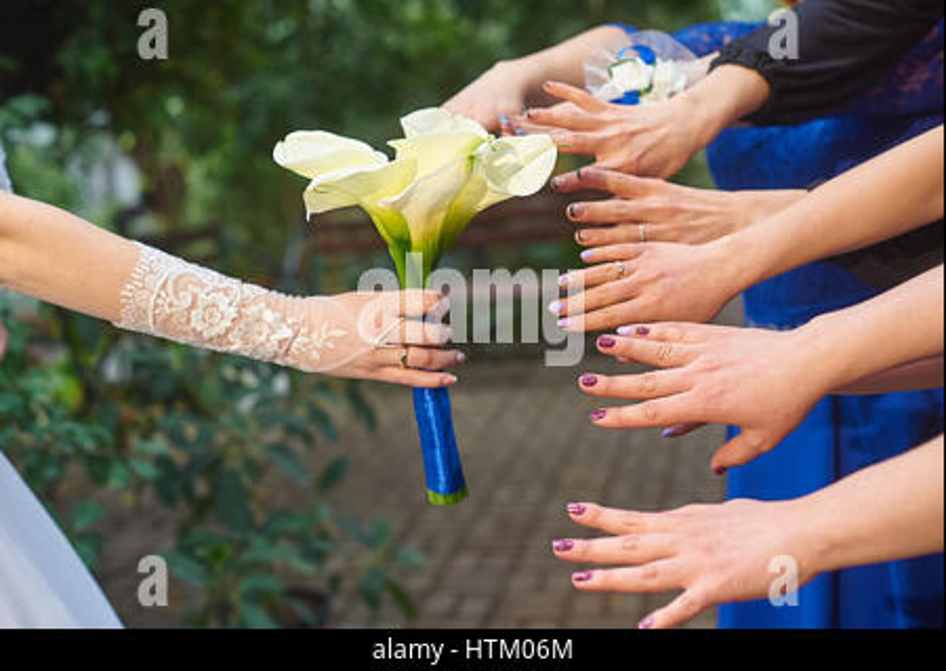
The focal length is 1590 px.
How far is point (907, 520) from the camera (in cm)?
96.2
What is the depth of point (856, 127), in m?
1.44
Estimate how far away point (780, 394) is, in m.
1.06
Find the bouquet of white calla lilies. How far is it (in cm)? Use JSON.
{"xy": [421, 219], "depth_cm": 116.3}
